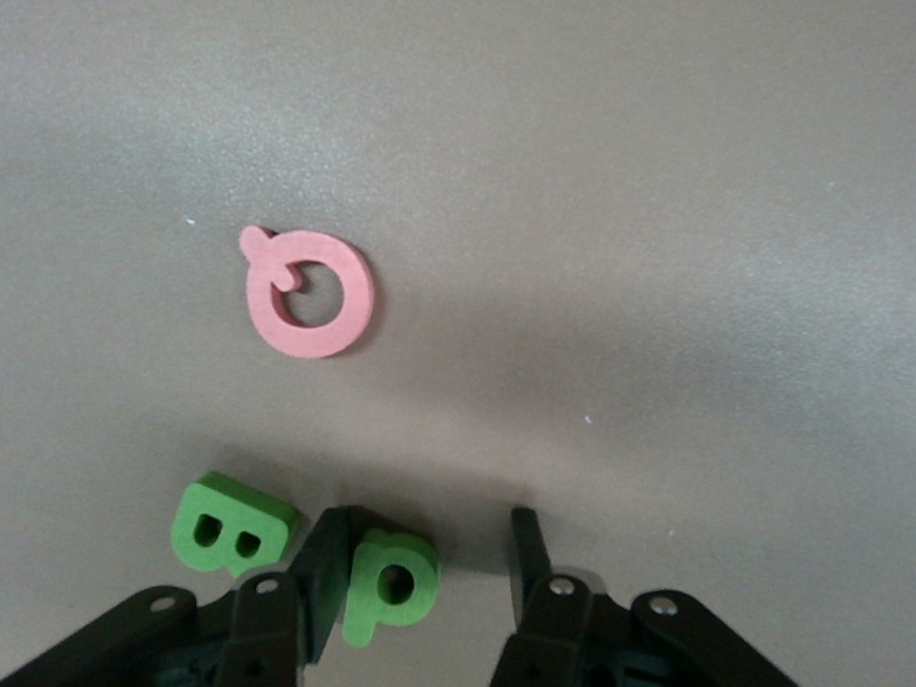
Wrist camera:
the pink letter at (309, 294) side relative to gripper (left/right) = left
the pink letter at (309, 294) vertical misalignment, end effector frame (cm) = up by 7.8
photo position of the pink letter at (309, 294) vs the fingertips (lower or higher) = higher
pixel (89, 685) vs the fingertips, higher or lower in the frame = lower
